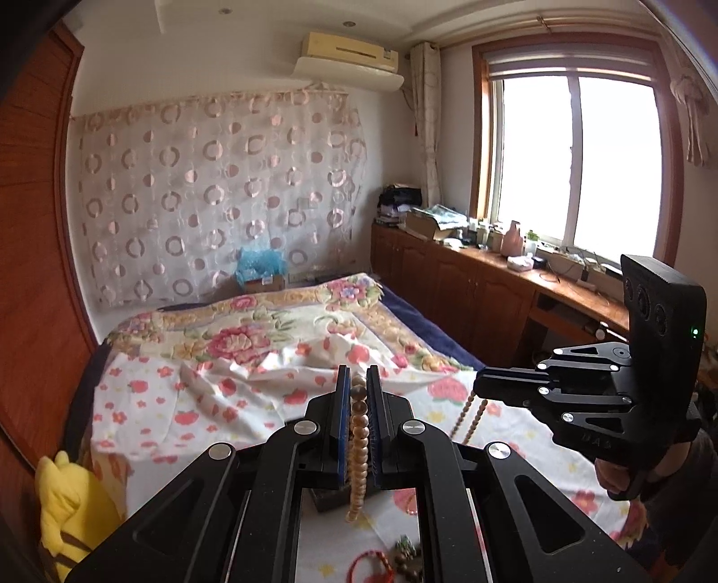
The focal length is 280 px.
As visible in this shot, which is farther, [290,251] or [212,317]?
[290,251]

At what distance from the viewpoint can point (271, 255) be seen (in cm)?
198.5

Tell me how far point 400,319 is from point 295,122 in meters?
1.592

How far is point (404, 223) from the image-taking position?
2051 millimetres

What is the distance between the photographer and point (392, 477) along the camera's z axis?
0.213 ft

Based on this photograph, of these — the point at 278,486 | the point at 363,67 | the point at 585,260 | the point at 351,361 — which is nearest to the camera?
the point at 278,486

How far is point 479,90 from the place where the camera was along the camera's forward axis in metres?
1.440

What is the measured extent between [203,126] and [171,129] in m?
0.238

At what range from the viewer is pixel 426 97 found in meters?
1.668

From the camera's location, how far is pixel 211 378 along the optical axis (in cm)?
81.6

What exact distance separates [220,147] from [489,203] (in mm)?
2011

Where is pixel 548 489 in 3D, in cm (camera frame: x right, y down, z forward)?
(4.9, 4.7, 4.6)

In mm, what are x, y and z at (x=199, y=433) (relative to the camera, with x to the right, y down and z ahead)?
(-428, 345, 593)

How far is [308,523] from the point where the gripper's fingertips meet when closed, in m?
0.270

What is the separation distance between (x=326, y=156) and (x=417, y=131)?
788 millimetres

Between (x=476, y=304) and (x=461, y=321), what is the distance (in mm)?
174

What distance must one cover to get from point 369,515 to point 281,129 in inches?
83.92

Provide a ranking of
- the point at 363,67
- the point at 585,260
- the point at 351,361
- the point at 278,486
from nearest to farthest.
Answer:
the point at 278,486
the point at 351,361
the point at 585,260
the point at 363,67

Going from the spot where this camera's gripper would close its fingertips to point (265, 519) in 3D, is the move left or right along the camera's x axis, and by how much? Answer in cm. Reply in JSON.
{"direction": "left", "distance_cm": 2.0}

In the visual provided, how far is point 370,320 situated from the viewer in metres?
1.270

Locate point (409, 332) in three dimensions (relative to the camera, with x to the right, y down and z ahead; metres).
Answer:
(0.220, 0.121, 1.174)

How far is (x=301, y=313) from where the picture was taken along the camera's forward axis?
4.229ft

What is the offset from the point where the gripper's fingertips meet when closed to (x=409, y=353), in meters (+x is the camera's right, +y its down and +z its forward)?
(0.197, 0.153, 0.922)

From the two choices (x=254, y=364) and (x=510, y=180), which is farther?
(x=510, y=180)

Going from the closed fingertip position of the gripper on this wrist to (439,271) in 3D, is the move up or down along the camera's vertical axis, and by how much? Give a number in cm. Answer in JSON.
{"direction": "up", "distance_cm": 25.8}

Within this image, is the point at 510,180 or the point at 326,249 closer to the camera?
the point at 510,180

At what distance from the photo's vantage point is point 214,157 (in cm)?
150.8
